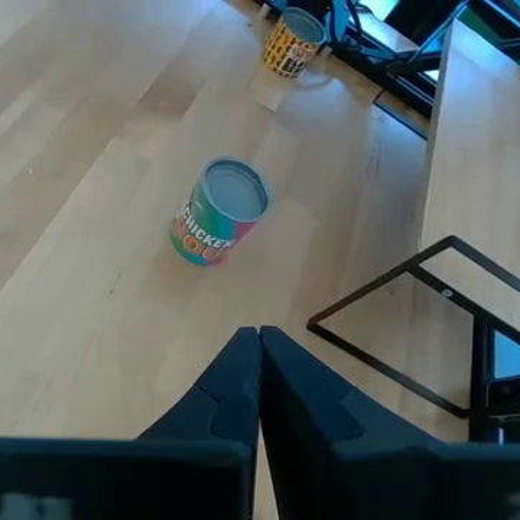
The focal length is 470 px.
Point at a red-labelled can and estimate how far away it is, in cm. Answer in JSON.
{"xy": [218, 213], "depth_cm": 38.0}
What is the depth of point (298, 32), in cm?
58.6
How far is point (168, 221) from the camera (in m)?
0.453
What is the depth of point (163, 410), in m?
0.374
